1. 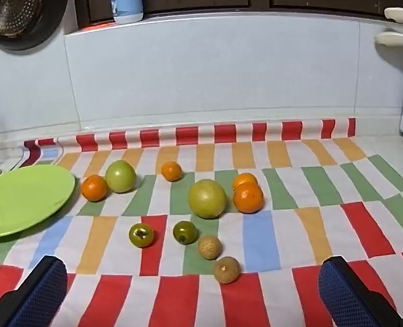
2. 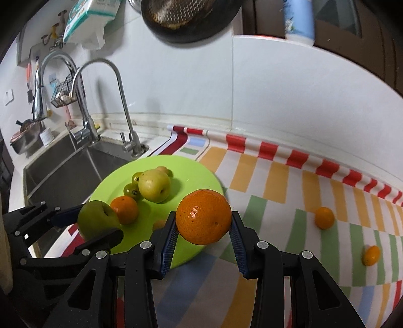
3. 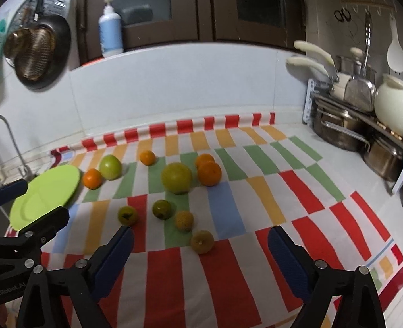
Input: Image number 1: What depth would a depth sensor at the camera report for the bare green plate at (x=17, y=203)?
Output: Looks like 443 millimeters.
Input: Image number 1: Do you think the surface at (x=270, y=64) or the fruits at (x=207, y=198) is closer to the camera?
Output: The fruits at (x=207, y=198).
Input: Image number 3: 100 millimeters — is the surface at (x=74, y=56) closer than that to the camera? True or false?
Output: False.
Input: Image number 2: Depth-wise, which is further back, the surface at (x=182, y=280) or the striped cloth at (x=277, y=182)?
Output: The striped cloth at (x=277, y=182) is further.
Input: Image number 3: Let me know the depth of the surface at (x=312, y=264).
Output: That's 61 millimeters.
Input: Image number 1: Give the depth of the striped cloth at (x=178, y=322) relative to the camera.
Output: 260 millimeters or so.
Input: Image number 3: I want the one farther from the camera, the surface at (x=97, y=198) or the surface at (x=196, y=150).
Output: The surface at (x=196, y=150) lies farther out.
